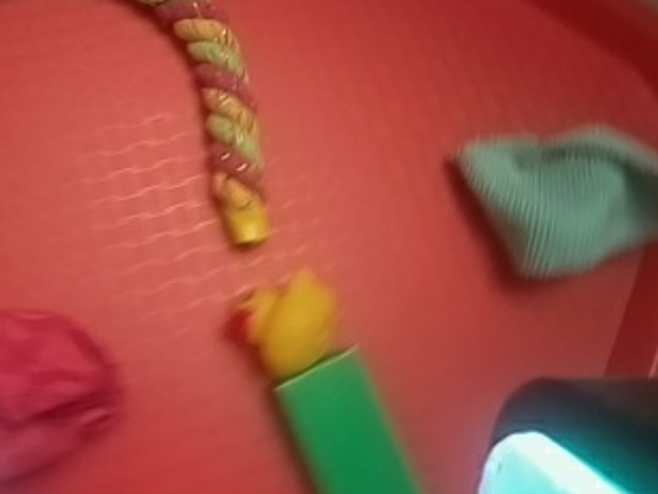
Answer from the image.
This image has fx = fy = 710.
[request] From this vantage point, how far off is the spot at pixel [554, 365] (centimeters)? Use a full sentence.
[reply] The spot at pixel [554, 365] has a depth from the camera of 27.1 centimeters.
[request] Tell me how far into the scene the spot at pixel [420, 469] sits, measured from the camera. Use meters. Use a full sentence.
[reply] The spot at pixel [420, 469] appears at a camera distance of 0.248 meters.
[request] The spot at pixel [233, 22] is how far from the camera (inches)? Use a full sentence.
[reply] The spot at pixel [233, 22] appears at a camera distance of 10.2 inches.
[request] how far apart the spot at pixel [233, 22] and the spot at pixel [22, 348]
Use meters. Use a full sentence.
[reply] Measured in 3D, the distance from the spot at pixel [233, 22] to the spot at pixel [22, 348] is 0.144 meters.
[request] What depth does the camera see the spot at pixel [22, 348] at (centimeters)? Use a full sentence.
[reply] Seen from the camera, the spot at pixel [22, 348] lies at a depth of 18.2 centimeters.
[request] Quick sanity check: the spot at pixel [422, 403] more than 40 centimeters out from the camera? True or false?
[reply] false
